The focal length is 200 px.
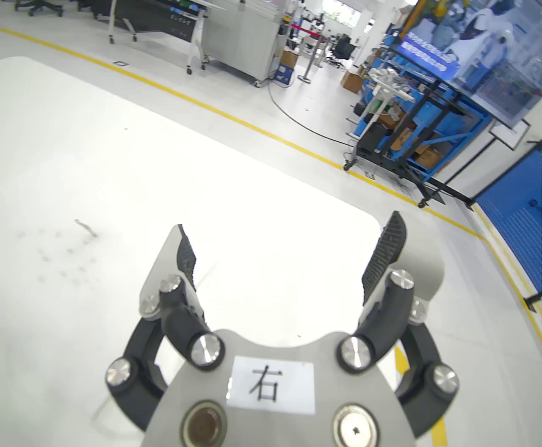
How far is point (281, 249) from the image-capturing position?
0.333 m

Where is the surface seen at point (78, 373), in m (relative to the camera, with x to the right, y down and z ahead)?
(-0.188, 0.153, 0.167)

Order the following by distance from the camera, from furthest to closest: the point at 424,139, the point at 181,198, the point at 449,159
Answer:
the point at 449,159
the point at 424,139
the point at 181,198

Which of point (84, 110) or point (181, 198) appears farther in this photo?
point (84, 110)

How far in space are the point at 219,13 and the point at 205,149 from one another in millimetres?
2940

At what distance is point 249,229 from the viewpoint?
338mm

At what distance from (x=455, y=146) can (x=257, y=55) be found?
2.553 m

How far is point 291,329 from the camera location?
26.1cm

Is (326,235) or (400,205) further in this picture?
(400,205)

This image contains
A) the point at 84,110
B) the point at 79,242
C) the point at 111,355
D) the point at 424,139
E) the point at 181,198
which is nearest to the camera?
the point at 111,355

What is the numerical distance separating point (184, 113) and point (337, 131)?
1.807 m

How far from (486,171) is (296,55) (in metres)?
2.974

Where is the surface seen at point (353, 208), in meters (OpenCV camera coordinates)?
(0.185, -0.012, 0.470)

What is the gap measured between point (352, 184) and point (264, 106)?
4.506ft

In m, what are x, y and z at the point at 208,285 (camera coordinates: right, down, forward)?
(-0.085, 0.094, 0.260)

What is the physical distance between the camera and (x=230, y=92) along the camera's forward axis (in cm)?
232.1

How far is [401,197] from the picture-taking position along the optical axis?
2040 mm

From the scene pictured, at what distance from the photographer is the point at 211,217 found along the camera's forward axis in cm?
32.7

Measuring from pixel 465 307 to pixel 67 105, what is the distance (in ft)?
7.303

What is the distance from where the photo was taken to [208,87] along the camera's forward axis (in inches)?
87.39

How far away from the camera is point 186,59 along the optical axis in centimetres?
255.1

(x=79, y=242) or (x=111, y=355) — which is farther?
(x=79, y=242)

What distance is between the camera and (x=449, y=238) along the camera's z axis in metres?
1.866
